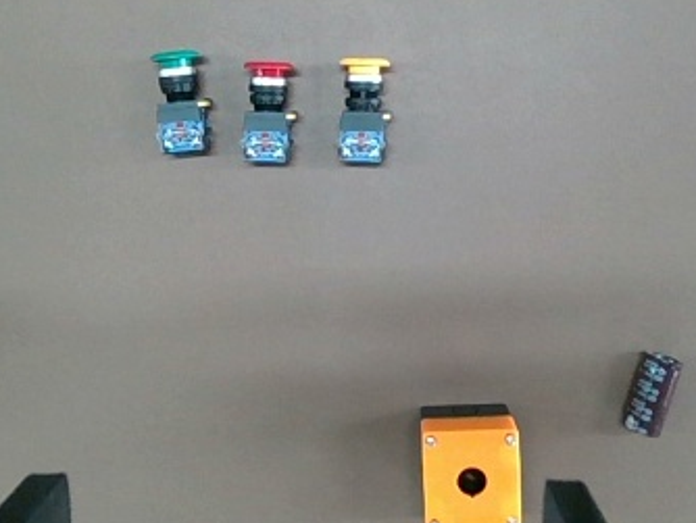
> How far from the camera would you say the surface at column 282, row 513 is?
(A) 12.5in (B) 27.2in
B
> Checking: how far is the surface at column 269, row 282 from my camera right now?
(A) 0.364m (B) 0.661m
B
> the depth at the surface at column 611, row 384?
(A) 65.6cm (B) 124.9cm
A
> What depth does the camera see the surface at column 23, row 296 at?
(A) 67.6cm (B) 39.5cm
A
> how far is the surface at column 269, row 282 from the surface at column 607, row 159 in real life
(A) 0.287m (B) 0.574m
A
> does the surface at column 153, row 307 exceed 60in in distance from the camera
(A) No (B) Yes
A
